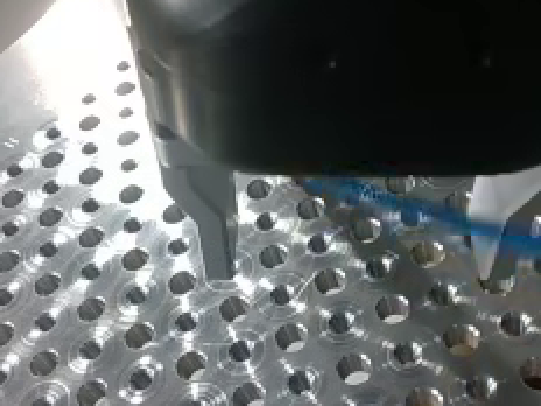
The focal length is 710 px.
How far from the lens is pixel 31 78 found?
0.297m

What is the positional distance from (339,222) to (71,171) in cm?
10.2

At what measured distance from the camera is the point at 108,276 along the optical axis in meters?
0.220

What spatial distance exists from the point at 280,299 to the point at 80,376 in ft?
0.196

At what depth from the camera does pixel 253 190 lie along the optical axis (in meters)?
0.229

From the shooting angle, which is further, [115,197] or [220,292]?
[115,197]

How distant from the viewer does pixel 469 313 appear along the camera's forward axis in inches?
7.14

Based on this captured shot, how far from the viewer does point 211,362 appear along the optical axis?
19.1cm

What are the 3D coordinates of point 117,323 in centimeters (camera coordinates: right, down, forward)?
(-4.4, 3.5, 20.7)

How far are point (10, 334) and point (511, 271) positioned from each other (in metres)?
0.147

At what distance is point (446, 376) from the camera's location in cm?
17.2

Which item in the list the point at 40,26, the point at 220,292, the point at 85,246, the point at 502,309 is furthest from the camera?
the point at 40,26

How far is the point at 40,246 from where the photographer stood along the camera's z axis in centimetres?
23.5

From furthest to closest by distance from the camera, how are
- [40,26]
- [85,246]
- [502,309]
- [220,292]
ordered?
[40,26]
[85,246]
[220,292]
[502,309]

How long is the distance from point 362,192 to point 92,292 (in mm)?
88

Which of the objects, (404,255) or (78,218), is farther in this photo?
(78,218)

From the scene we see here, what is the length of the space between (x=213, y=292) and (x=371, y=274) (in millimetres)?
46

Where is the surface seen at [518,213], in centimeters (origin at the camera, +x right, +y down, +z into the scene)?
(5.4, 0.2, 15.1)

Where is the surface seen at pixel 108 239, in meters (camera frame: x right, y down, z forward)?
(-0.052, 0.012, 0.229)

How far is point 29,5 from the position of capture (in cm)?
171.0

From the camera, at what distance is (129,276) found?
0.218 m

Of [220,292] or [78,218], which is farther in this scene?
[78,218]

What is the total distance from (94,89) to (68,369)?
0.123m
